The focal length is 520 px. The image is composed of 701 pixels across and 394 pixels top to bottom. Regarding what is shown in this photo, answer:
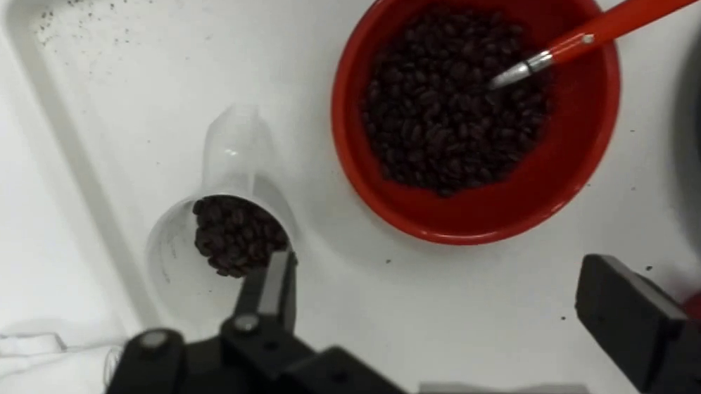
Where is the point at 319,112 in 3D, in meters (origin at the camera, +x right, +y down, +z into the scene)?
(-0.020, -0.056, 0.344)

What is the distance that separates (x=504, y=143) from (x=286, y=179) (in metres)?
0.15

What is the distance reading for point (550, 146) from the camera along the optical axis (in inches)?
13.11

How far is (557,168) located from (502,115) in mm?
47

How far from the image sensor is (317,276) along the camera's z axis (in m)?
0.38

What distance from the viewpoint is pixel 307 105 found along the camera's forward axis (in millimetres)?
343

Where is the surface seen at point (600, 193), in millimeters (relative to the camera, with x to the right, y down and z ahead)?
(175, -2, 367)

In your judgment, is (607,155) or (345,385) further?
(607,155)

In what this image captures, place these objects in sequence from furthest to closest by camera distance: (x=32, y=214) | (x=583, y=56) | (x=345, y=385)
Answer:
1. (x=32, y=214)
2. (x=583, y=56)
3. (x=345, y=385)

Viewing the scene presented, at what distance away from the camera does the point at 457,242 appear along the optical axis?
316 millimetres

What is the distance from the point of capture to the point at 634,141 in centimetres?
35.8

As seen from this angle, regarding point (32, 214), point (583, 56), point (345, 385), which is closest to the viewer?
point (345, 385)

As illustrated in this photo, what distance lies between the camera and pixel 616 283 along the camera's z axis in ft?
0.46

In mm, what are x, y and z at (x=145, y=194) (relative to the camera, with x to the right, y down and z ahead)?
(-142, -2, 354)

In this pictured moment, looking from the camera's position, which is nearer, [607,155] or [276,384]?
[276,384]

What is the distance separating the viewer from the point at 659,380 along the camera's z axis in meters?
0.09

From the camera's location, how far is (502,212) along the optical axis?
327 mm

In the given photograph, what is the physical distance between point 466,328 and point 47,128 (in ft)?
1.06

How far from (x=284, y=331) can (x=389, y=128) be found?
22.5 cm

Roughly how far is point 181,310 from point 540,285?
0.873 ft

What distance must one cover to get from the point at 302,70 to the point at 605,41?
0.18 metres

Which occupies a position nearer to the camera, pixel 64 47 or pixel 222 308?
pixel 64 47

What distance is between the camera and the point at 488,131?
1.085 ft
